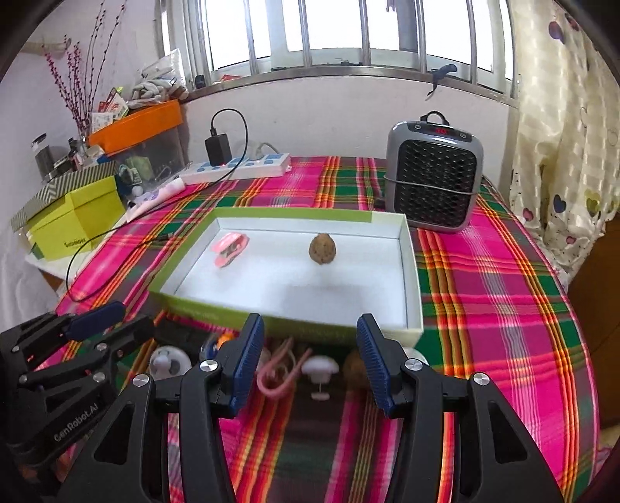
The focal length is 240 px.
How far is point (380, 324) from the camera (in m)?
0.188
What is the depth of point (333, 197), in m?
0.359
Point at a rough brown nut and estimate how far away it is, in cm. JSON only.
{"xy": [321, 250], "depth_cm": 22.9}
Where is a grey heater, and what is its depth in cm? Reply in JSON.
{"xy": [433, 173], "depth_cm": 22.4}
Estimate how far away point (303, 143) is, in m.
0.554
